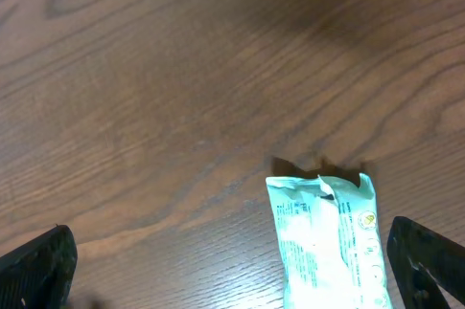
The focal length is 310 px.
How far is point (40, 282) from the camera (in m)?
0.080
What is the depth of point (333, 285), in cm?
21.7
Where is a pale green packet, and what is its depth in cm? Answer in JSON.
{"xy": [324, 209], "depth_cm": 21.8}
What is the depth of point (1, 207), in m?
0.331
